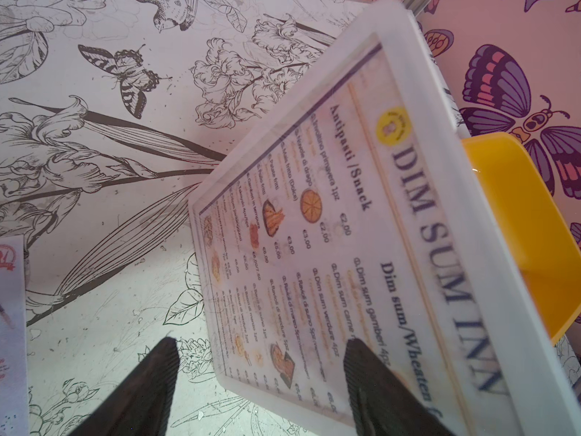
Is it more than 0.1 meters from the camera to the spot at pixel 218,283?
yes
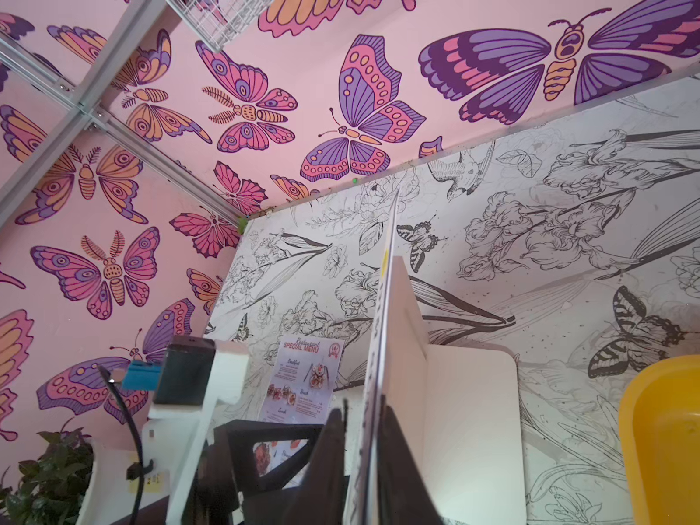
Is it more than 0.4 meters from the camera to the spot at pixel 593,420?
no
